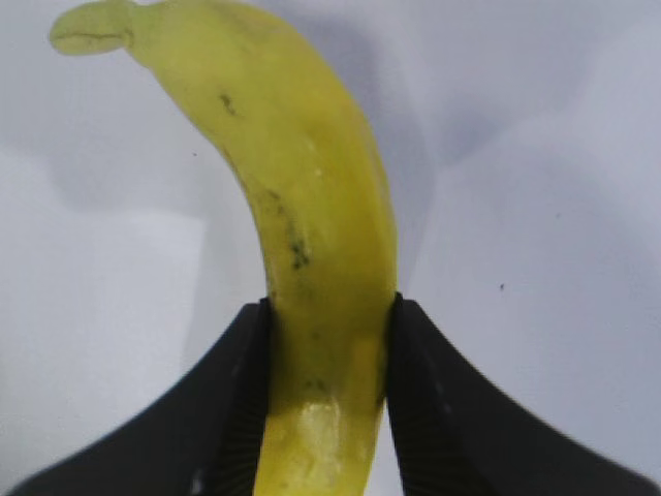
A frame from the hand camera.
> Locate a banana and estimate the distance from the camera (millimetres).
(x=310, y=207), 105 mm
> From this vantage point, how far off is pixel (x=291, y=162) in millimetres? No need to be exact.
Somewhere near 105 mm.
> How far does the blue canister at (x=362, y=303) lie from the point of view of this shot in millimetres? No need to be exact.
I can't answer that: there isn't a blue canister in the photo.
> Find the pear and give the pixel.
No pear in view, so I can't say.
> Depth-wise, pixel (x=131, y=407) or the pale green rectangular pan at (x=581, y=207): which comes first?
I can't see the pale green rectangular pan here.
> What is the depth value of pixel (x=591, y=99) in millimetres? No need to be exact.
182 mm.
